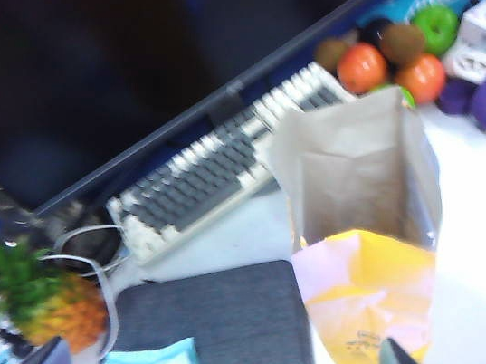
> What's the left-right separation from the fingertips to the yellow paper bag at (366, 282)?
0.084 m to the right
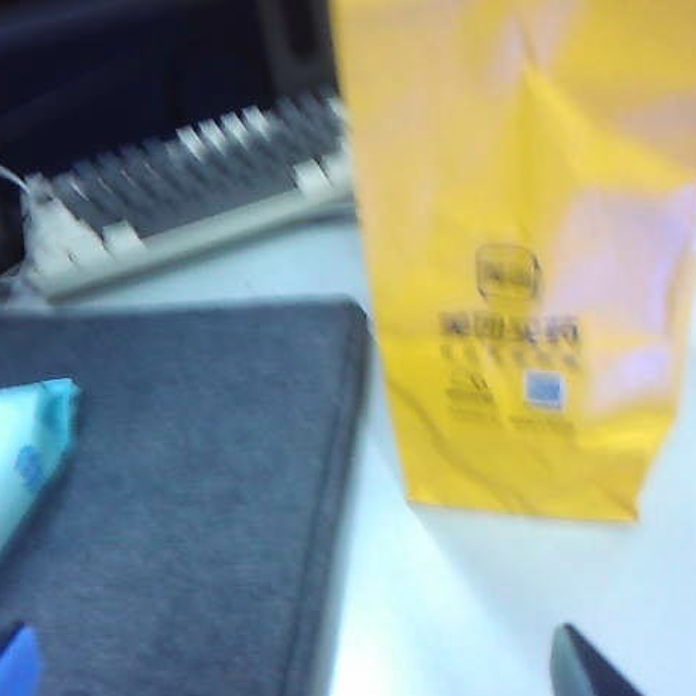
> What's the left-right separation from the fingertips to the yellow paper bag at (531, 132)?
0.055 m to the right
